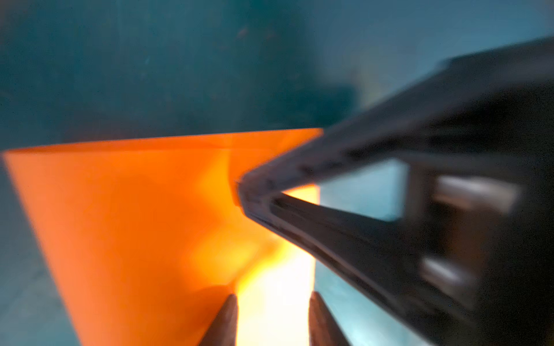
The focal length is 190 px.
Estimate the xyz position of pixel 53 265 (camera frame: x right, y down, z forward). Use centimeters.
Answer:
(-8.1, 2.7, 7.1)

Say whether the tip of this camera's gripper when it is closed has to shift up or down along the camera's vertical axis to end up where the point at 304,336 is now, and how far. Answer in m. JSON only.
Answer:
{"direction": "down", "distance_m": 0.051}

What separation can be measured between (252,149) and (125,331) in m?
0.096

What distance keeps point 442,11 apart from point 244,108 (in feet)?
0.376

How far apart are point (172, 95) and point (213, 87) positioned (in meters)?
0.015

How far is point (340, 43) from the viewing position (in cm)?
8.6

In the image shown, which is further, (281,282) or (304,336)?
(304,336)

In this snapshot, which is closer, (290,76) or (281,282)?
(290,76)

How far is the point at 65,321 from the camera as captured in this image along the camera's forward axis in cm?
8.0

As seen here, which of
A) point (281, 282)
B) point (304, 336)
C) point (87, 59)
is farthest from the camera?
point (304, 336)

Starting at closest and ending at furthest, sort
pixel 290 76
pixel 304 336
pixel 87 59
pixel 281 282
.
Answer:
pixel 87 59 < pixel 290 76 < pixel 281 282 < pixel 304 336

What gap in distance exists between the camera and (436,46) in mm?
105

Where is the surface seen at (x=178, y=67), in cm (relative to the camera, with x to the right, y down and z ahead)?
(-3.4, -3.9, 6.8)

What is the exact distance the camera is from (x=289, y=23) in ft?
0.251

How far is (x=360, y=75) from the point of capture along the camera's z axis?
3.72 inches

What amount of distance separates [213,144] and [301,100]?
1.72 inches

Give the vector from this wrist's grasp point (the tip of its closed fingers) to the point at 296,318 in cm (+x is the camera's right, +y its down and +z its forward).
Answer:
(1.6, 3.3, 3.7)

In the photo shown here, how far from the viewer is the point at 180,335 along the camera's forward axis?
0.099m

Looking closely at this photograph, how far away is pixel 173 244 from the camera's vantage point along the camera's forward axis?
0.084m

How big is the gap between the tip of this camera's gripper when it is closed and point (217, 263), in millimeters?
31

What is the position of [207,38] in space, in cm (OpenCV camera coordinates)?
(-2.4, -4.9, 6.9)

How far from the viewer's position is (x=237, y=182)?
0.086 m

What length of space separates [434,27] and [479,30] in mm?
38

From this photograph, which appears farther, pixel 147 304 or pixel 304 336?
pixel 304 336

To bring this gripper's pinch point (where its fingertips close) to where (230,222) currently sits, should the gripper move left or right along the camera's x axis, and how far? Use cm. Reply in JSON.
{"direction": "left", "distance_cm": 2.0}

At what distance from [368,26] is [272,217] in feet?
0.301

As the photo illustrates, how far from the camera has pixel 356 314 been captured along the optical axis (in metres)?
0.158
